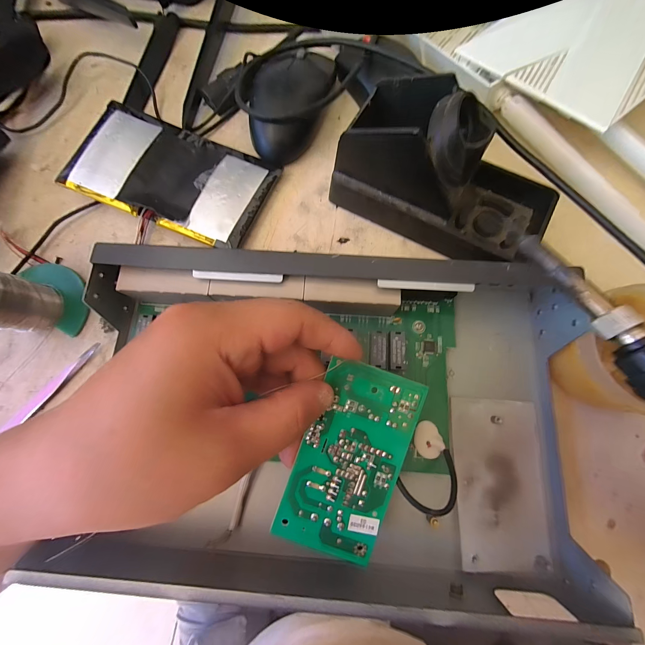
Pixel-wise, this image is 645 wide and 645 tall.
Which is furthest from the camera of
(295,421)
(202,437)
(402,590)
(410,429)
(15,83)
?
(15,83)

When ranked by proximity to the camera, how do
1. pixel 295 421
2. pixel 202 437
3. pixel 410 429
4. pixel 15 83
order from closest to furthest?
pixel 202 437 → pixel 295 421 → pixel 410 429 → pixel 15 83

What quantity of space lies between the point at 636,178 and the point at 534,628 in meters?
0.308

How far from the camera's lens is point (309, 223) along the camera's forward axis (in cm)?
22.1

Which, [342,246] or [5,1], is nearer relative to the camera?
[342,246]

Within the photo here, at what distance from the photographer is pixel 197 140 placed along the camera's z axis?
9.04 inches

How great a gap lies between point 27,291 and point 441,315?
277mm

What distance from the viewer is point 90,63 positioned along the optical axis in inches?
10.15

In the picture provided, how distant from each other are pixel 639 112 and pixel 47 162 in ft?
1.675

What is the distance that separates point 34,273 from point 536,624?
1.219 feet

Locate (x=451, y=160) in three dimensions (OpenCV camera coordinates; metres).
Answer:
(0.074, -0.093, 0.160)

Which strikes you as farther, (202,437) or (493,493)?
(493,493)

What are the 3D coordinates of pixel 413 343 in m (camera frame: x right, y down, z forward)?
(0.061, 0.014, 0.187)

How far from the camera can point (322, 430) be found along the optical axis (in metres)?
0.140

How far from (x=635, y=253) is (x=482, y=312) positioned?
88 millimetres

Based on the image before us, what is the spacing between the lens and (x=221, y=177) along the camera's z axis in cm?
21.1

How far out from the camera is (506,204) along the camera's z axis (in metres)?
0.208

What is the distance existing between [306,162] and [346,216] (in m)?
0.060

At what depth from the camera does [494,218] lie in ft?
0.686

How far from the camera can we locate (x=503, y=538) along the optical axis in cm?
16.4

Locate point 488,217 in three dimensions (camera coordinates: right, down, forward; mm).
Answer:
(125, -79, 210)

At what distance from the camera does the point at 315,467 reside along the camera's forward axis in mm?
139

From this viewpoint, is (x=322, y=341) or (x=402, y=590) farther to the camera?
(x=402, y=590)
